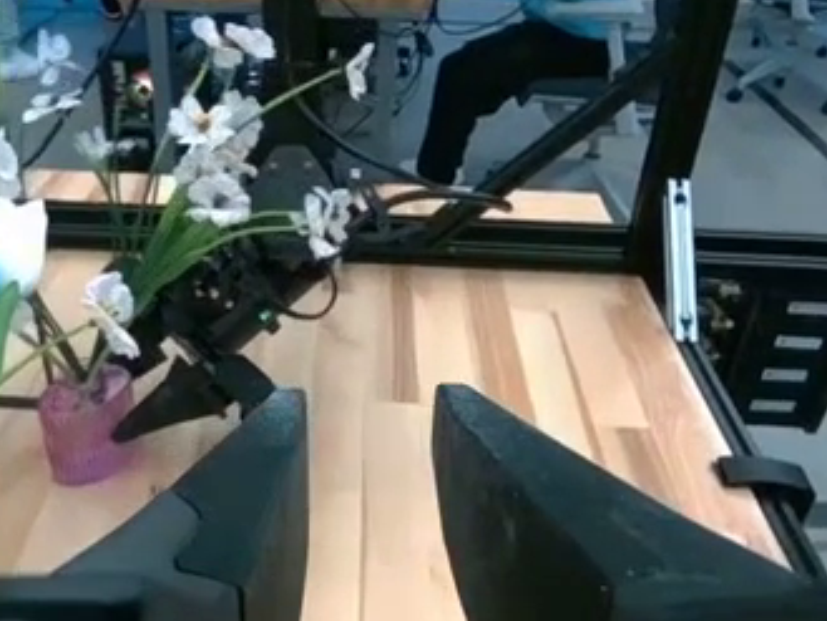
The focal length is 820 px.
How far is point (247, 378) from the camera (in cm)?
53.6
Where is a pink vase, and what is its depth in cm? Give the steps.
Location: (79, 413)
Edges: (42, 435), (119, 420)
Apparent size = sqrt((119 - 42)^2 + (435 - 420)^2) = 78 px
True size ≈ 5.4 cm
Depth = focal length * true size / apparent size = 820 * 5.4 / 78 = 56.8 cm
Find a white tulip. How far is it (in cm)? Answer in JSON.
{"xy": [6, 252], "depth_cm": 35.3}
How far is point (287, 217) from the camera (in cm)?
52.2
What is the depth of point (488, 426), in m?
0.091
